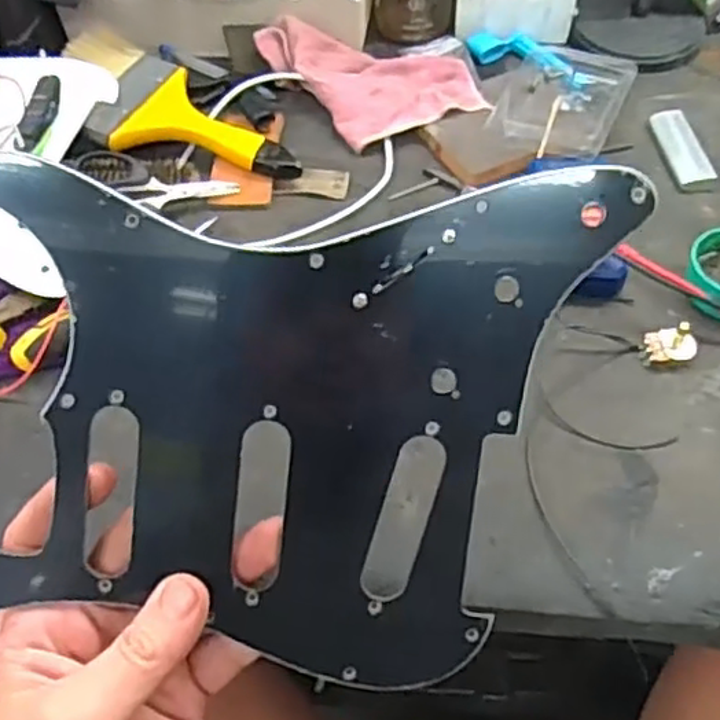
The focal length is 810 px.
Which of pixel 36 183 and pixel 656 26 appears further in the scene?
pixel 656 26

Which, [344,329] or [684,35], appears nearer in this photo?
[344,329]

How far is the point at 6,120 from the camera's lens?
585 mm

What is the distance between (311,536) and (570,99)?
0.458 m

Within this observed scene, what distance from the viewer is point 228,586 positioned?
1.077ft

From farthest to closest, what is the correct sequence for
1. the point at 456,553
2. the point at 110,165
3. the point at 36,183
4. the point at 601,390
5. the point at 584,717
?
the point at 584,717, the point at 110,165, the point at 601,390, the point at 456,553, the point at 36,183

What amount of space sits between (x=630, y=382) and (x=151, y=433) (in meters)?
0.302

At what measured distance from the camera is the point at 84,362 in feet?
1.009

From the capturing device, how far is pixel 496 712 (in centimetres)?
105.5

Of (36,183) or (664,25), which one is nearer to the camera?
(36,183)

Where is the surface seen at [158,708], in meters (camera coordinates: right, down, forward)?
(-0.082, 0.141, 0.332)

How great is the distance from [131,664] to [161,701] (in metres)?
0.040

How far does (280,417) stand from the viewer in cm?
31.5

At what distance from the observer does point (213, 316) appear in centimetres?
30.7

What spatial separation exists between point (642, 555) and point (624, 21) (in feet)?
1.576

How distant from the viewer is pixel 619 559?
0.429 metres

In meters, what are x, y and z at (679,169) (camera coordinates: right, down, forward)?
(0.232, -0.139, 0.593)

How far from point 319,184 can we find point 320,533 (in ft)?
1.158

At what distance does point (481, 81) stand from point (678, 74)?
0.554 ft

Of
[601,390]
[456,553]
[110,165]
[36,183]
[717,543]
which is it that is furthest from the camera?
[110,165]

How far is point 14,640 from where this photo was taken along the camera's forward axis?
320mm

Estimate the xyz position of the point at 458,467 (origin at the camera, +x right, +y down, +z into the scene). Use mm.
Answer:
(39, 43, 324)

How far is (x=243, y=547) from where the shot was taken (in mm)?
325
